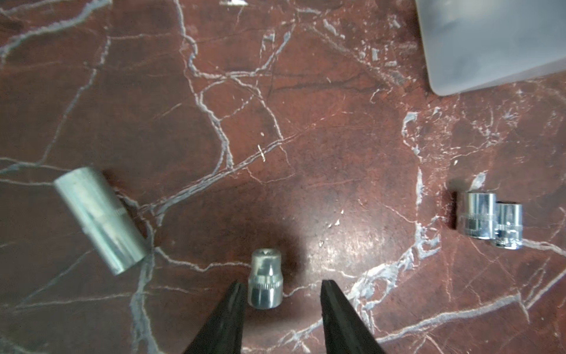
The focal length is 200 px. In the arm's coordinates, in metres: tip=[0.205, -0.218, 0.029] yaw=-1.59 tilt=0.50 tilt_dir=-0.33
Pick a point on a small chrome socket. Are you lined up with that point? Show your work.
Small chrome socket: at (264, 279)
Going straight down, the gripper lands at: (280, 283)
Gap right in the picture ≈ -0.008 m
Gap up in the picture ≈ 0.003 m
Picture right, in the arm's axes = (cos(yaw), sin(yaw)) = (cos(-1.59), sin(-1.59)) = (-0.019, -1.000)
Picture up, in the arm's axes = (-sin(yaw), cos(yaw)) = (1.000, -0.019)
Move = gap right * picture right + gap up * picture up = -0.008 * (-0.019, -1.000) + 0.003 * (1.000, -0.019) = (0.003, 0.008) m
Target = tip + move = (0.205, -0.218) + (0.003, 0.008) = (0.208, -0.210) m
Distance to move = sqrt(0.003^2 + 0.008^2) = 0.009 m
Lined up (within 0.02 m)? 0.009 < 0.02, so yes
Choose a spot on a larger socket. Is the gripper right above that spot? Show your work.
Larger socket: at (99, 219)
Going straight down, the gripper lands at: (280, 283)
Gap right in the picture ≈ -0.083 m
Gap up in the picture ≈ 0.033 m
Picture right, in the arm's axes = (cos(yaw), sin(yaw)) = (cos(-1.59), sin(-1.59)) = (-0.019, -1.000)
Picture up, in the arm's axes = (-sin(yaw), cos(yaw)) = (1.000, -0.019)
Move = gap right * picture right + gap up * picture up = -0.083 * (-0.019, -1.000) + 0.033 * (1.000, -0.019) = (0.035, 0.082) m
Target = tip + move = (0.205, -0.218) + (0.035, 0.082) = (0.240, -0.136) m
Distance to move = sqrt(0.035^2 + 0.082^2) = 0.089 m
Lined up (within 0.02 m)? 0.089 >= 0.02, so no
